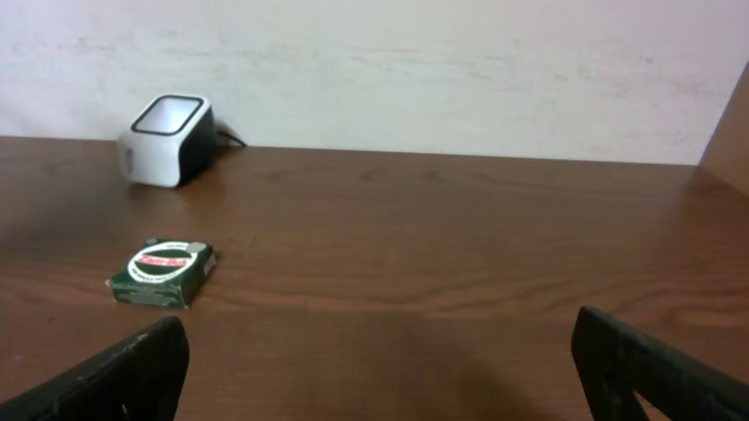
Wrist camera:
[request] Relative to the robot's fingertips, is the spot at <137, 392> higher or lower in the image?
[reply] Lower
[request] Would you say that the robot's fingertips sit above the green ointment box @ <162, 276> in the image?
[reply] No
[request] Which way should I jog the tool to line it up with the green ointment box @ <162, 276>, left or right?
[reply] Left
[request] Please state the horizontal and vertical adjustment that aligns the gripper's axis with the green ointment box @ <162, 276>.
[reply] Left by 6.9 inches, then down by 4.4 inches
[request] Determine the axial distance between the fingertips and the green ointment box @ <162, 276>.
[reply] Approx. 7.5 inches
